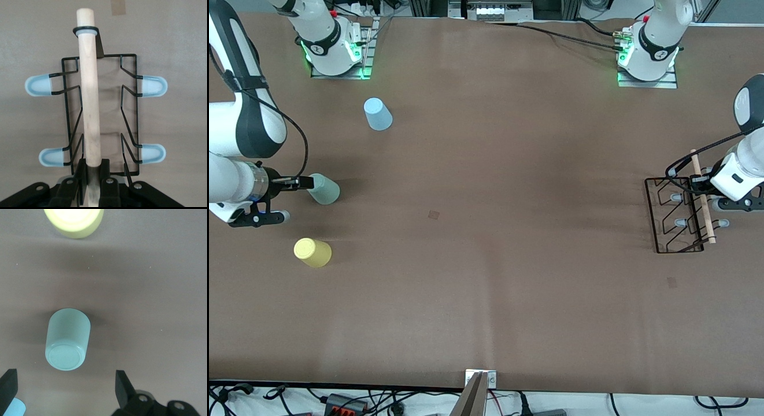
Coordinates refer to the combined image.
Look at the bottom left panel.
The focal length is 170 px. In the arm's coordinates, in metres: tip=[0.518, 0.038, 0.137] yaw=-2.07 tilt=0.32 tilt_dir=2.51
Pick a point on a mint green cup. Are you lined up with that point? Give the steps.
Mint green cup: pixel (68, 339)
Where the gripper would land: (73, 331)
Error right in the picture ≈ -0.005 m
Error up in the picture ≈ -0.003 m
Picture right, in the arm's axes = (cos(yaw), sin(yaw)) = (cos(-2.07), sin(-2.07)) = (-0.479, -0.878)
Picture up, in the arm's axes = (-sin(yaw), cos(yaw)) = (0.878, -0.479)
Move = error right × picture right + error up × picture up = -0.005 × (-0.479, -0.878) + (-0.003) × (0.878, -0.479) = (0.000, 0.006) m
New position = tip + move = (0.518, 0.038) + (0.000, 0.006) = (0.518, 0.044) m
Distance to move = √(0.000² + 0.006²) = 0.006 m
Lined up (within 0.02 m)? 0.006 < 0.02, so yes
